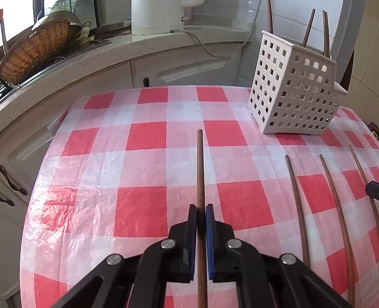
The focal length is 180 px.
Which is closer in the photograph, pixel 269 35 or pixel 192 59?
pixel 269 35

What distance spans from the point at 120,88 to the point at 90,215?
339mm

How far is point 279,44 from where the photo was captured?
0.17 metres

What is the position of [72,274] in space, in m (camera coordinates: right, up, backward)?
(-0.124, -0.119, -0.116)

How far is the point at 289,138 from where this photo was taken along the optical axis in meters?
0.26

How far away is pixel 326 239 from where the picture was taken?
0.14 m

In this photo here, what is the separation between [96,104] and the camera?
1.012 ft

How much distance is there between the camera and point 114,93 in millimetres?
335

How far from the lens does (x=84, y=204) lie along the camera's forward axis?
17.2 centimetres

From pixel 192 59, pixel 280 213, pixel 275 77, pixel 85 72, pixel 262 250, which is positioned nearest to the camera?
pixel 262 250

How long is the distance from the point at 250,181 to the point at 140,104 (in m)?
0.23

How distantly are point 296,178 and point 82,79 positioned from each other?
0.43 meters

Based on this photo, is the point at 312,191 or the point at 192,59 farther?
the point at 192,59

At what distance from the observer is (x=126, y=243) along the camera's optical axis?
5.83 inches

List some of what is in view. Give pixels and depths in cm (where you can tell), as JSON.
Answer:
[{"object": "kitchen counter", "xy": [95, 62], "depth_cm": 28.9}, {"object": "red-checked tablecloth", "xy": [134, 201], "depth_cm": 18.0}, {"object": "white kettle", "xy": [156, 6]}, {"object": "wicker basket", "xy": [31, 48]}, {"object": "brown wooden chopstick", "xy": [199, 164]}]

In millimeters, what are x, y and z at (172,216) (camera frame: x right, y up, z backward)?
(-18, -63, -170)

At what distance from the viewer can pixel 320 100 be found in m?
0.20

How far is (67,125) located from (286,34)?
2.191ft
